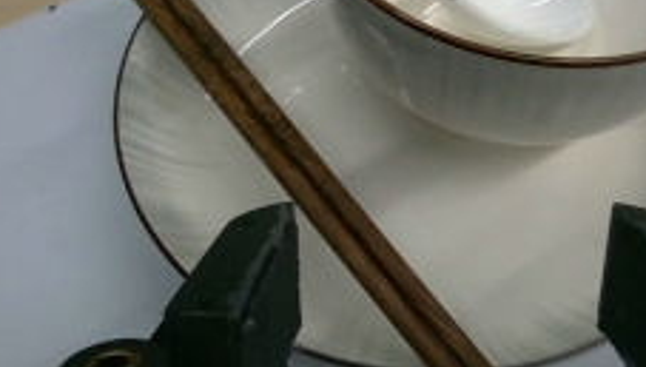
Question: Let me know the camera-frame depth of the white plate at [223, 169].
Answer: About 19.3 cm.

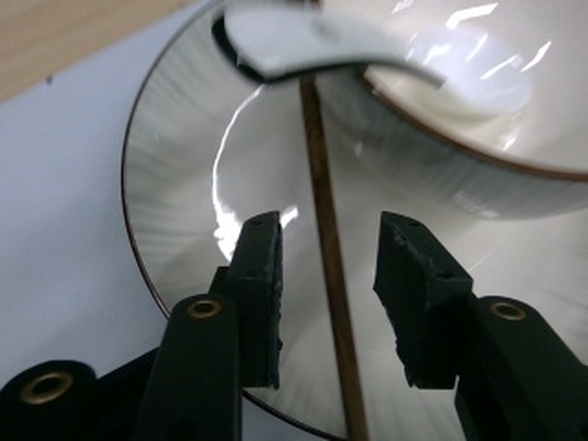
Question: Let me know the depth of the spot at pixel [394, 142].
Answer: About 9.2 cm.

